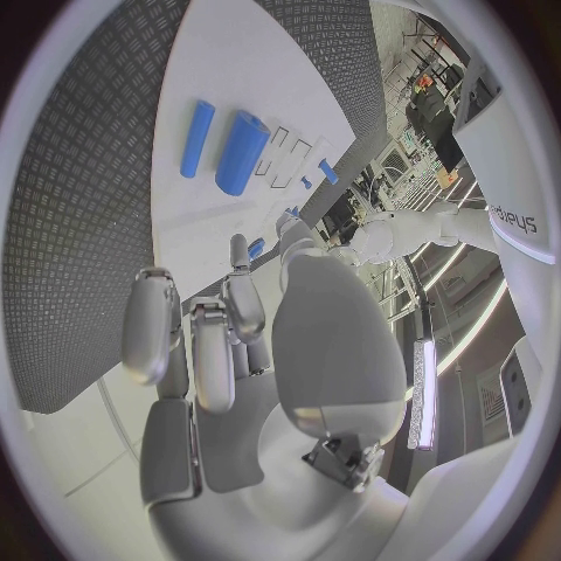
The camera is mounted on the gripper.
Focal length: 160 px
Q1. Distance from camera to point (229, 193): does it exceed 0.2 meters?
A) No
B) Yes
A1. A

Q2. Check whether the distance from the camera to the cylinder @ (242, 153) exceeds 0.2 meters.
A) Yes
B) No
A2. B

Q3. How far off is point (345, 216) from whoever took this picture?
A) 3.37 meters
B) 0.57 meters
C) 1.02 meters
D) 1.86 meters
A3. D

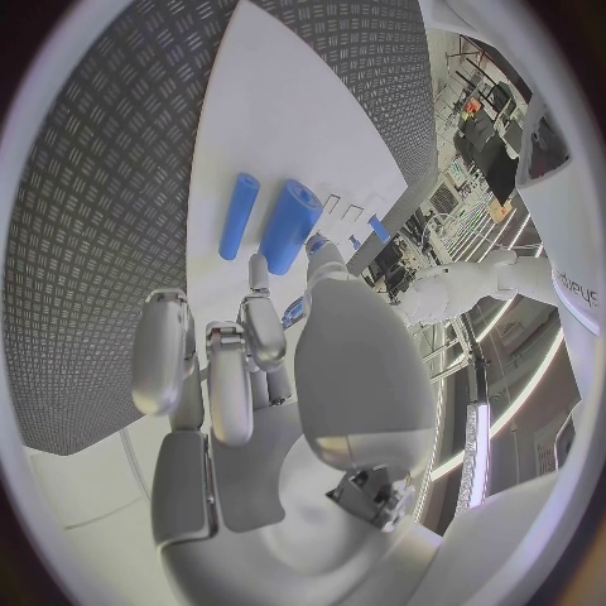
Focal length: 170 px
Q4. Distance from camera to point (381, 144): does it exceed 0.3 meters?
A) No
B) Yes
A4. A

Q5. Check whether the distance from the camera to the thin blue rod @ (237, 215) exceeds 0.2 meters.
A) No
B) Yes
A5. A

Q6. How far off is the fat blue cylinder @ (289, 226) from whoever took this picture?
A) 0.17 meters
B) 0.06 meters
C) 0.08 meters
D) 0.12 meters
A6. D

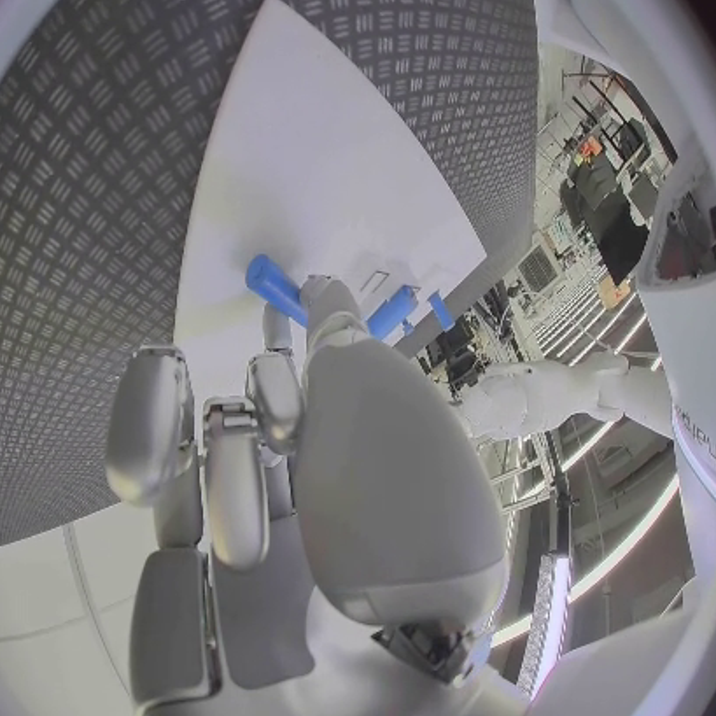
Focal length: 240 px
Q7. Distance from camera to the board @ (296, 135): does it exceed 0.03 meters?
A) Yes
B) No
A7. A

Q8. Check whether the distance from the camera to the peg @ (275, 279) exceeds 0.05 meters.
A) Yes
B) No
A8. A

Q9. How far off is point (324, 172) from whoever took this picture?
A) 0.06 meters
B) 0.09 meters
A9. B

